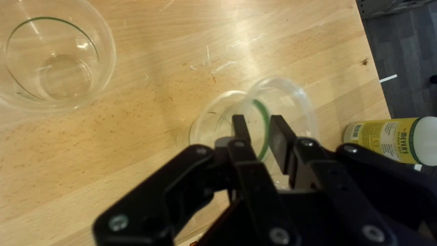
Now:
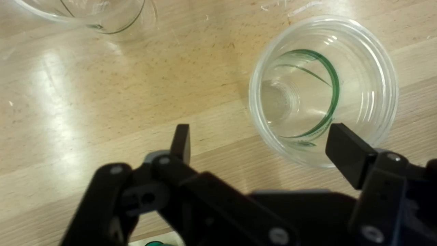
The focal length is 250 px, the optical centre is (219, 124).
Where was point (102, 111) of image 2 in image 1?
[51, 169]
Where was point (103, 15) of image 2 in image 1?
[46, 79]
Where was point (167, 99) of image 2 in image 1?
[117, 150]
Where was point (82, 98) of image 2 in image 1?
[27, 160]
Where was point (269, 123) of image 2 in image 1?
hidden
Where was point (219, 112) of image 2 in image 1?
[164, 155]
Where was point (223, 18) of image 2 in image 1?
[161, 77]
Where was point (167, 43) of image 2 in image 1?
[113, 100]
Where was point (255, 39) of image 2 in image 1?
[189, 92]
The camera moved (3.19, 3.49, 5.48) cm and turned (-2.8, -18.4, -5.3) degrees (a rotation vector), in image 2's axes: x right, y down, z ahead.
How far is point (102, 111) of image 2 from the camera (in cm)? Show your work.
Same point in image 1: (51, 169)
Lens distortion: small
With the camera's turn undone = (51, 169) rotated by (2.8, 18.4, 5.3) degrees = (148, 141)
Disparity in x = 148 − 102 = 46 px
Pixels from centre = 148 − 219 = -71 px
Depth = (focal length × move right − pixels from centre × move ahead) ÷ disparity = (250 × 3.19 − (-71) × 5.48) ÷ 46 = (797.5 − (-389.08)) ÷ 46 = 1186.58 ÷ 46 = 25.8 cm
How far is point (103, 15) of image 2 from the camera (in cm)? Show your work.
Same point in image 1: (46, 79)
Lens distortion: small
With the camera's turn undone = (46, 79) rotated by (2.8, 18.4, 5.3) degrees = (149, 63)
Disparity in y = 63 − 15 = 48 px
Pixels from centre = 63 − 124 = -61 px
Depth = (focal length × move down − pixels from centre × move ahead) ÷ disparity = (250 × 3.49 − (-61) × 5.48) ÷ 48 = (872.5 − (-334.28)) ÷ 48 = 1206.78 ÷ 48 = 25.1 cm
